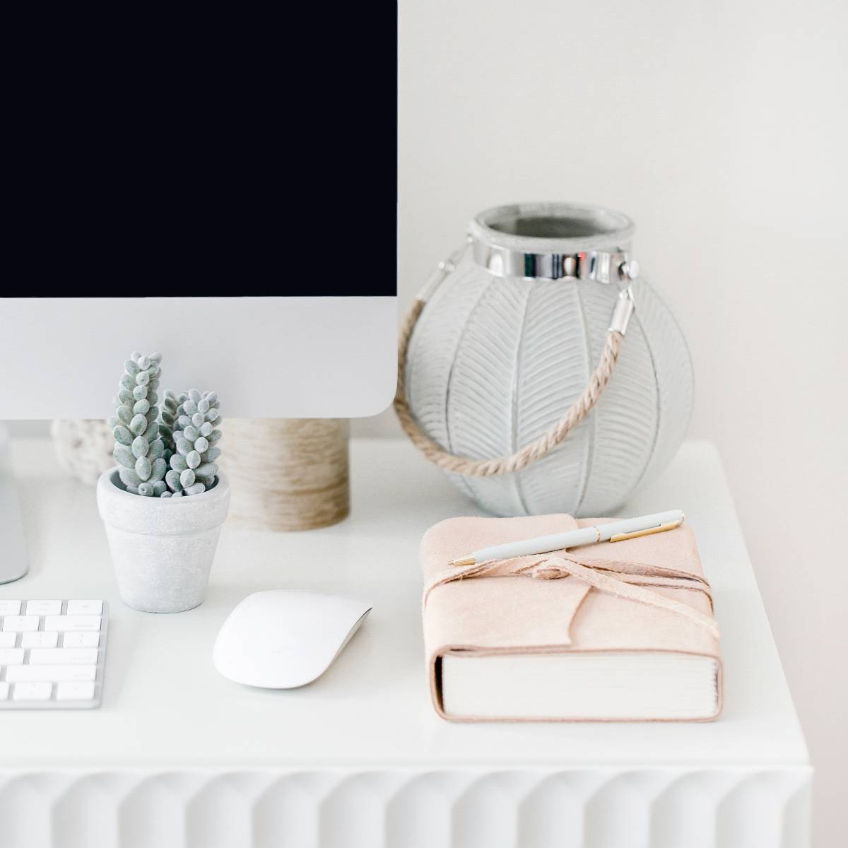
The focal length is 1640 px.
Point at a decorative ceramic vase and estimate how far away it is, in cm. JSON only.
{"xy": [547, 361], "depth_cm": 104.2}
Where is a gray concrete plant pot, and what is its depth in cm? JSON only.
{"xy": [162, 543], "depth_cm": 96.2}
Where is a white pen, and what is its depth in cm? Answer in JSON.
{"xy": [579, 537], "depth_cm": 97.2}
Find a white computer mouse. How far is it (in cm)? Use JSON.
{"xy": [285, 637], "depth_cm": 91.5}
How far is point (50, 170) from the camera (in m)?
0.951
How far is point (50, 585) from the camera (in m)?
1.018
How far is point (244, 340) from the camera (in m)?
0.976
